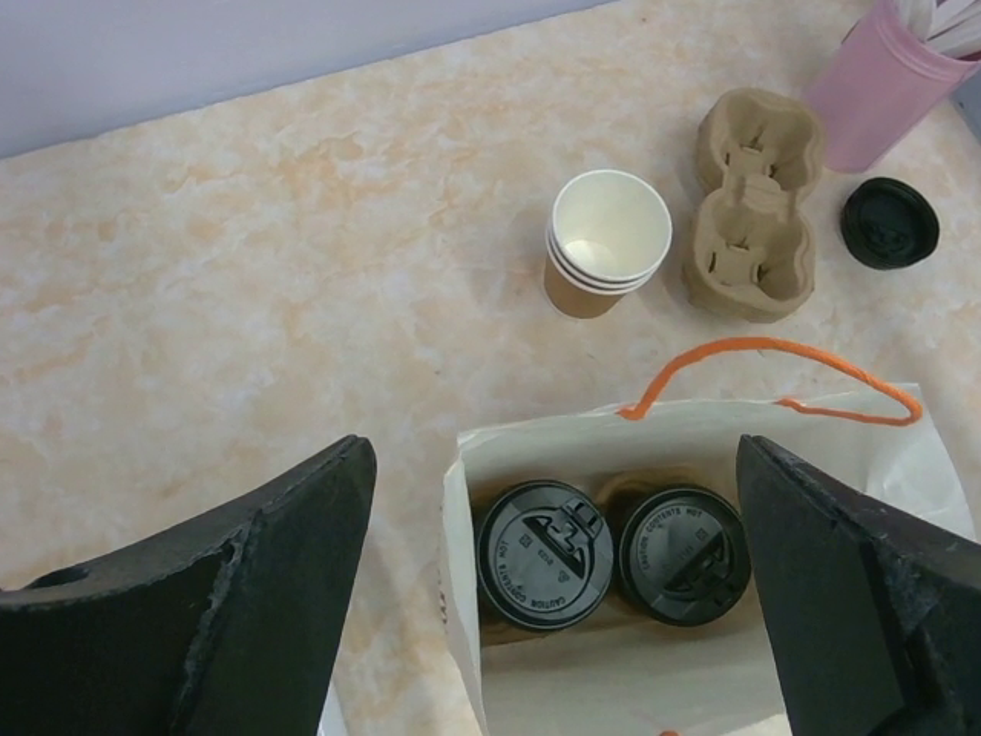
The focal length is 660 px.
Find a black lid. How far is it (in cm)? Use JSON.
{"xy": [888, 215], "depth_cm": 64.9}
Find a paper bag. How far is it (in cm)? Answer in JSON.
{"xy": [630, 670], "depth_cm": 36.6}
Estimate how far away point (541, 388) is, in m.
0.551
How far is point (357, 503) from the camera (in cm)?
13.6
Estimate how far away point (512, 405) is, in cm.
54.2
